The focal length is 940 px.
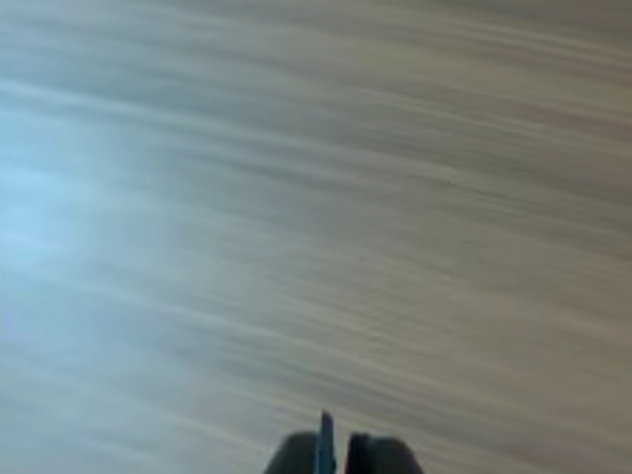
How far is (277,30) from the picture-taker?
24.1 centimetres

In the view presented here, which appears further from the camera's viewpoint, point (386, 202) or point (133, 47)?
point (133, 47)

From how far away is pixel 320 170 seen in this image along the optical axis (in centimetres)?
22.9

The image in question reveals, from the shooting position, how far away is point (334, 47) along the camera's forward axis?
9.29 inches

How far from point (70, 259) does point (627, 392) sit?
5.35 inches

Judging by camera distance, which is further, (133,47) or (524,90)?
(133,47)

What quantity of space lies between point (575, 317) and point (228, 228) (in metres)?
0.085

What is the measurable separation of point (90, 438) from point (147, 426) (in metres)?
0.014

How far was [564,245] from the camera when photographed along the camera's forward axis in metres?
0.211

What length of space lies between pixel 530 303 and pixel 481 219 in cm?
2.2

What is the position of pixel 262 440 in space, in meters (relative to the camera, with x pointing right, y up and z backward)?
(-0.012, -0.045, -0.217)

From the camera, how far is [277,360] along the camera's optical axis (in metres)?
0.220

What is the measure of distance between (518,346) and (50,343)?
0.369ft

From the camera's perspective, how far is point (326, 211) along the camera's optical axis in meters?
0.226

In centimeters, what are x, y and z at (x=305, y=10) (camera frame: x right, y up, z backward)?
(-0.2, 6.0, -24.0)

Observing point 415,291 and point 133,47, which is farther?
point 133,47

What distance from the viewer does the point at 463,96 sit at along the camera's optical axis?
225 millimetres

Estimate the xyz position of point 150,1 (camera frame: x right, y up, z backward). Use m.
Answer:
(-0.045, 0.065, -0.251)

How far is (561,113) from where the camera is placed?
0.717 ft

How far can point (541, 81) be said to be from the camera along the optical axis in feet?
0.726

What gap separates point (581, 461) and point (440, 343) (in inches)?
1.51
